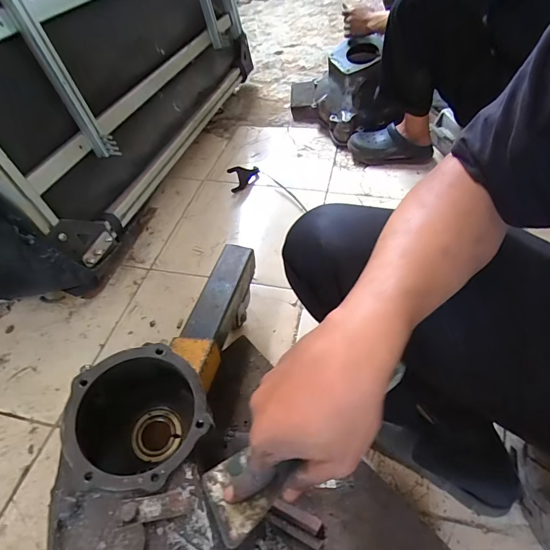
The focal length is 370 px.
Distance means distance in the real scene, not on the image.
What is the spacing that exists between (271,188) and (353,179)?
24.9 centimetres

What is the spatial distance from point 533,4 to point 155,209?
0.965 meters

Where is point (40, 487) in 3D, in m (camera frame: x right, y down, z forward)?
(-0.375, 0.340, 0.585)

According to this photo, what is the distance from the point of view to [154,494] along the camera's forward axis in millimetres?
337

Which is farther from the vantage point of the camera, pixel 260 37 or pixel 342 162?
pixel 260 37

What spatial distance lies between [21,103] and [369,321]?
2.609ft

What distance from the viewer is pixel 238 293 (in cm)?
68.5

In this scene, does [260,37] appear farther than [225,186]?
Yes

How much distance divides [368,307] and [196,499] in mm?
247

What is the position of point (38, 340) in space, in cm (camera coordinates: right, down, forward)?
(-49.9, 13.7, 77.1)

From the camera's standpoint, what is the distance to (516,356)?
396mm

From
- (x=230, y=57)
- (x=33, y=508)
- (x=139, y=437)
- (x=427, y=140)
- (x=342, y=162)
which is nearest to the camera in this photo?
(x=139, y=437)

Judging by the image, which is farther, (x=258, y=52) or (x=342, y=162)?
(x=258, y=52)

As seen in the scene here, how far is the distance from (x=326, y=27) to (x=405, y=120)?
918 mm

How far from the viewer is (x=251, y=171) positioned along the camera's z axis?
1.121 metres

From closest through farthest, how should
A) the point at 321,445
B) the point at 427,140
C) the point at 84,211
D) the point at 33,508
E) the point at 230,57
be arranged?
the point at 321,445, the point at 33,508, the point at 84,211, the point at 427,140, the point at 230,57

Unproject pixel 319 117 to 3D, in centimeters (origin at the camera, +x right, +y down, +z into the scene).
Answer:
(15.3, -54.6, 126.6)

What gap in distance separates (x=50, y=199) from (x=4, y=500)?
0.626 meters

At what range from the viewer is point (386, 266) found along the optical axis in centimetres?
28.3

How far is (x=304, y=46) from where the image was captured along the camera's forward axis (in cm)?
155.9

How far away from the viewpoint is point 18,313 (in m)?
0.804

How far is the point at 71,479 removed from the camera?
33.3 cm

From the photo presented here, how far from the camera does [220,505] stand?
0.989 feet
